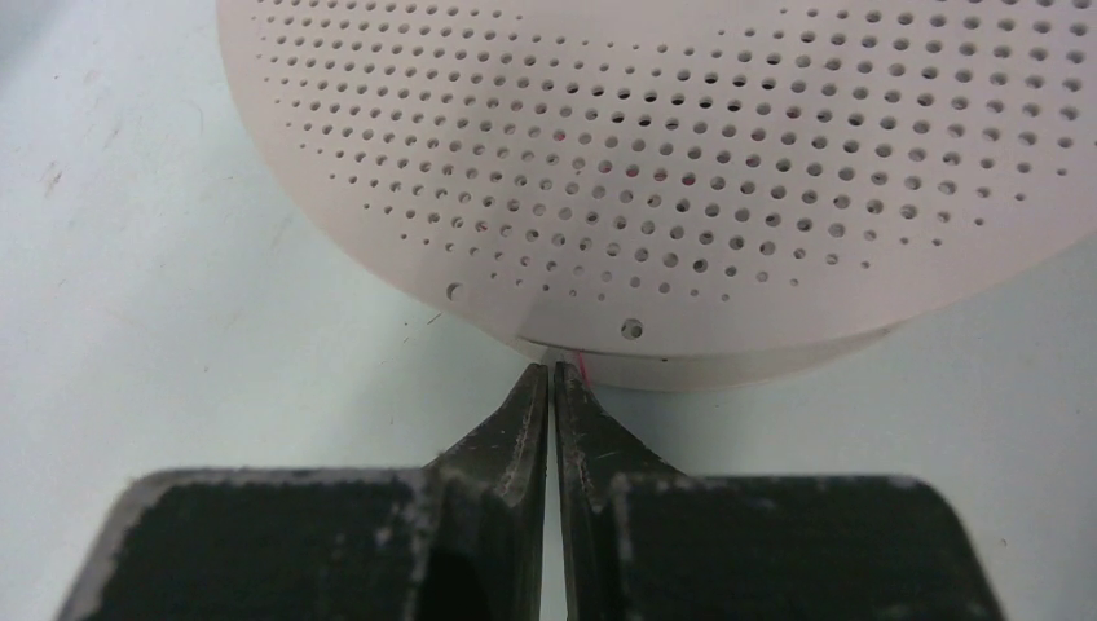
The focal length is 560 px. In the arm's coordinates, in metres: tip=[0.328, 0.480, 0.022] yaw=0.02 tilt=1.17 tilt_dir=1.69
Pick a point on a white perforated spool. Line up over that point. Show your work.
White perforated spool: pixel (695, 180)
Going straight down, the gripper lands at: (551, 376)
Gap right in the image ≈ 0.039 m
Gap up in the image ≈ 0.020 m
Image right, in the arm's axes = (cos(yaw), sin(yaw)) = (cos(0.02), sin(0.02)) = (1.000, 0.020)
Image up, in the arm's axes = (-sin(yaw), cos(yaw)) = (-0.020, 1.000)
Move = gap right × image right + gap up × image up = 0.039 × (1.000, 0.020) + 0.020 × (-0.020, 1.000) = (0.039, 0.021) m
New position = tip + move = (0.328, 0.480) + (0.039, 0.021) = (0.367, 0.501) m
Length of the move = √(0.039² + 0.021²) = 0.044 m
Lined up before moving (within 0.02 m)? 0.044 ≥ 0.02, so no
